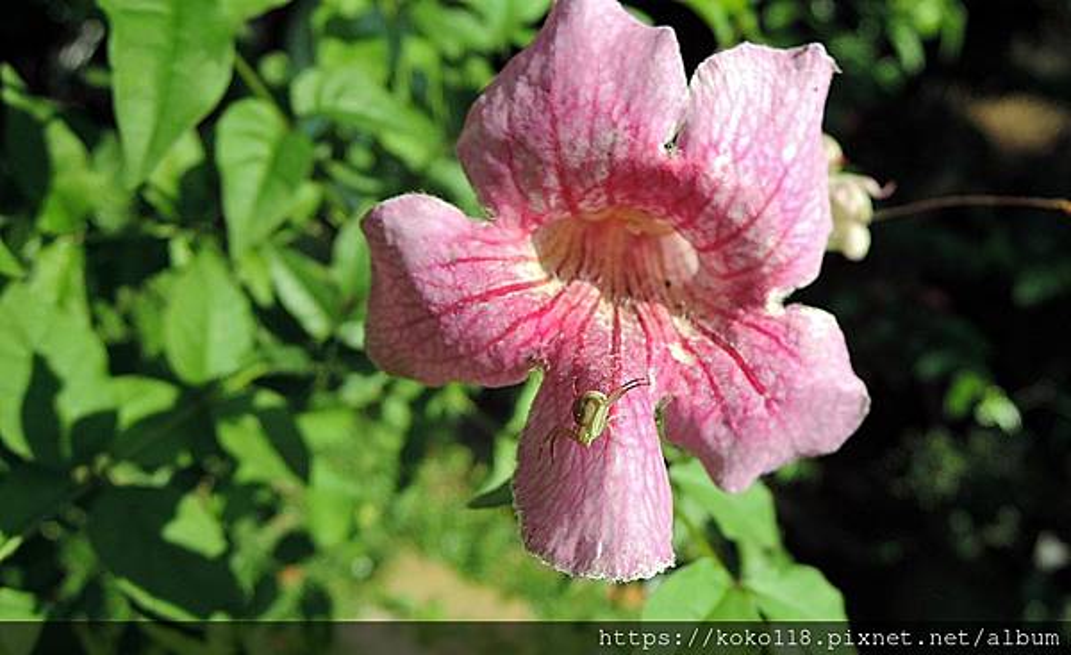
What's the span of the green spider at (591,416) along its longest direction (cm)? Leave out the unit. 1.6
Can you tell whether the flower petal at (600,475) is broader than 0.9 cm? Yes.
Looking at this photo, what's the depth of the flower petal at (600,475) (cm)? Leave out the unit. 22.0
